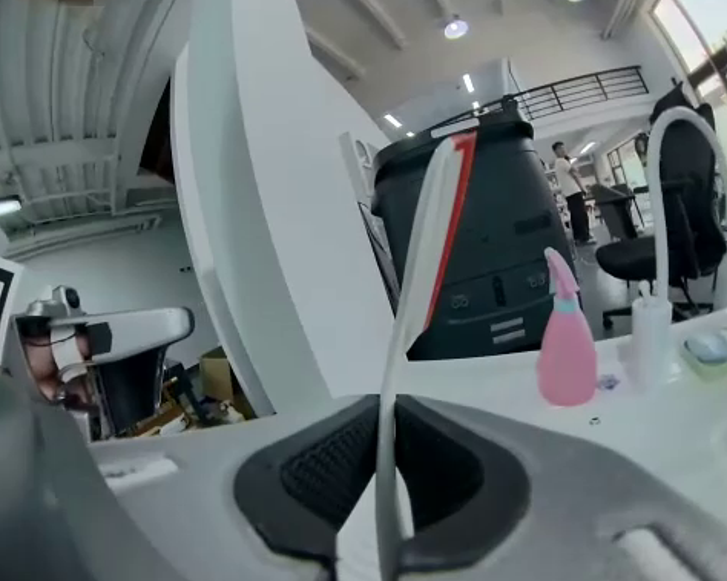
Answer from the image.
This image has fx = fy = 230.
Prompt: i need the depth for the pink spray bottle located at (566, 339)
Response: The depth is 22.3 centimetres.

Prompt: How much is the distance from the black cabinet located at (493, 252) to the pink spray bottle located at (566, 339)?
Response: Straight line: 39.6 centimetres.

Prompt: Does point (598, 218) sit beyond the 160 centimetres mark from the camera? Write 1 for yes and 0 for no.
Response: 1

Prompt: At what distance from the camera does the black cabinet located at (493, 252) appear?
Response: The black cabinet located at (493, 252) sits about 56.7 centimetres away.

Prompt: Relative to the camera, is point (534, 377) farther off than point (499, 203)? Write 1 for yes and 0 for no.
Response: 0

